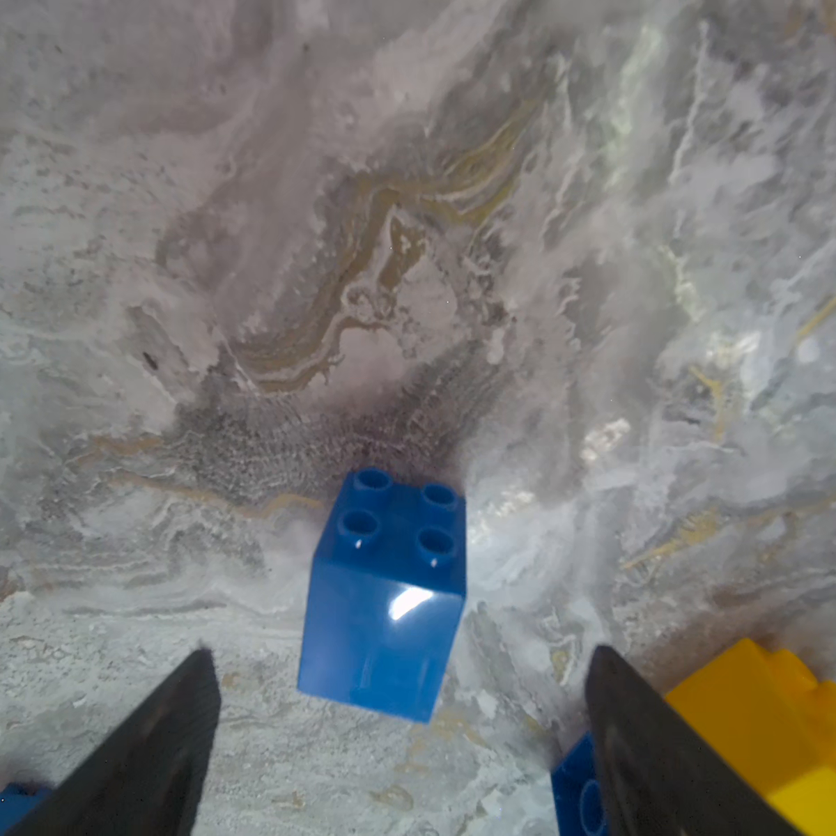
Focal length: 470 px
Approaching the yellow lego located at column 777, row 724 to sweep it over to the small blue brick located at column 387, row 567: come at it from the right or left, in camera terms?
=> Right.
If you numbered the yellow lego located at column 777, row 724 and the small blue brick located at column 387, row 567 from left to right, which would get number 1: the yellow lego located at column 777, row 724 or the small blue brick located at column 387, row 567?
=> The small blue brick.
